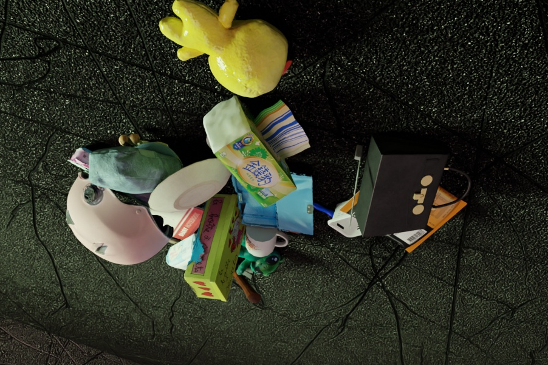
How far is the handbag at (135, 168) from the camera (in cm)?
109.9
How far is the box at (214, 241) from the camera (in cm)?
126.9
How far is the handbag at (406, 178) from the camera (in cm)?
102.5
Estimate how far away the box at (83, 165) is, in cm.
124.7
